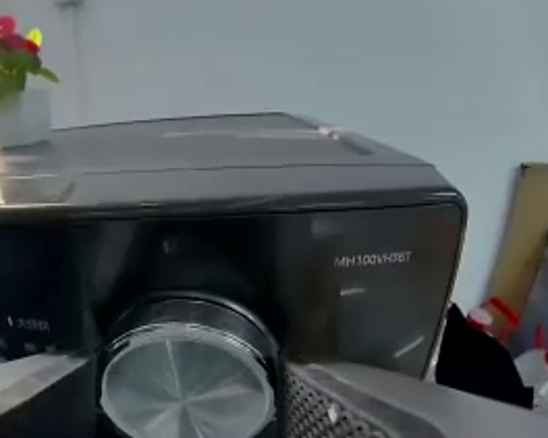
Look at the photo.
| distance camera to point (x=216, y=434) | 9.8 centimetres. |
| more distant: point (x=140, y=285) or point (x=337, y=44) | Point (x=337, y=44). |
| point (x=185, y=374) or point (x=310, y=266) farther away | Point (x=310, y=266). |
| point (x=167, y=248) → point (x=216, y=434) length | 6.9 centimetres. |
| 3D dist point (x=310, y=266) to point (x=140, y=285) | 6.2 centimetres. |
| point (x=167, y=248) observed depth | 10.2 centimetres. |
